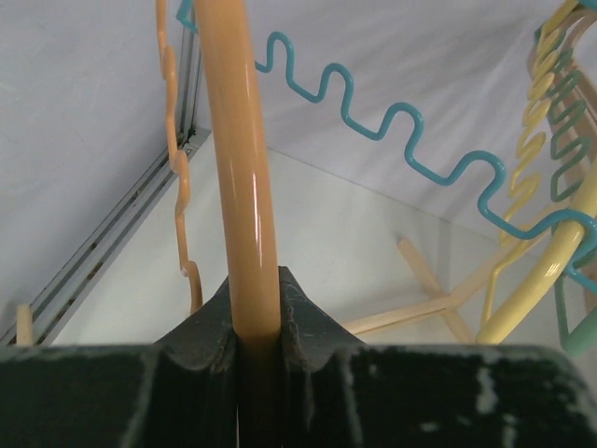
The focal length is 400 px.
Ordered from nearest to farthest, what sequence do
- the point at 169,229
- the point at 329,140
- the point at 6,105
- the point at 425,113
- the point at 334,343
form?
the point at 334,343 < the point at 6,105 < the point at 169,229 < the point at 425,113 < the point at 329,140

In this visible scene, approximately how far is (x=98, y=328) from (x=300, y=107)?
497 mm

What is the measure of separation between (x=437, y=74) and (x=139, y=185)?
0.531 metres

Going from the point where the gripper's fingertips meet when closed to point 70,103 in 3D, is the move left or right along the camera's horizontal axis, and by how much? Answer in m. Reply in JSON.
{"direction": "left", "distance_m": 0.249}

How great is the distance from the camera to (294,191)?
75.2 cm

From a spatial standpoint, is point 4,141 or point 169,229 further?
point 169,229

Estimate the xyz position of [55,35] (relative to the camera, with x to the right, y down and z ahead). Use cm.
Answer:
(-24.2, -18.8, 37.7)

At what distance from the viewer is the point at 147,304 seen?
53.1cm

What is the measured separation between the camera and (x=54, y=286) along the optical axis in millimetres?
530

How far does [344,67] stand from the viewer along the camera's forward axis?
26.26 inches

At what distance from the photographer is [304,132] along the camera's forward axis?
76.9 cm

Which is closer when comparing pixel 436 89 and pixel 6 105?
pixel 6 105

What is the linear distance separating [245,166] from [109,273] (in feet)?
1.748

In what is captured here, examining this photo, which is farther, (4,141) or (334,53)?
(334,53)

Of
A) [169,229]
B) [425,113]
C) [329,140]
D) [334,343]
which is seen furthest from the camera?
[329,140]

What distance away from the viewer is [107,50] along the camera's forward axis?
1.538 ft

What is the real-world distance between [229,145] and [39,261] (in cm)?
53.4

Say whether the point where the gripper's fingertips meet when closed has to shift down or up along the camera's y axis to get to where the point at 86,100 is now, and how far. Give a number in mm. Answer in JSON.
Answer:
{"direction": "up", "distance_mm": 169}

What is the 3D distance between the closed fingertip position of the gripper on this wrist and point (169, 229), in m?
0.508

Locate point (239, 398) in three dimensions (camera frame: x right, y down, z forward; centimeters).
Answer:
(-1.3, 3.9, 8.9)

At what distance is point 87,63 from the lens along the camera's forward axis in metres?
0.442

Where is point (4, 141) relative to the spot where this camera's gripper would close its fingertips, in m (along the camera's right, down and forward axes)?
(-0.273, -0.099, 0.217)

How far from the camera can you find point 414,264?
2.354 ft

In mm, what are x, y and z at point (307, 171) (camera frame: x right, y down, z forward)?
(16, -105, 803)

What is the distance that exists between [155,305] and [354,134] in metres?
0.459

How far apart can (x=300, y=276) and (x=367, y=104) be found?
1.045 feet

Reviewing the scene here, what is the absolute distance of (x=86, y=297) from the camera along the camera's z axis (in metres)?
0.512
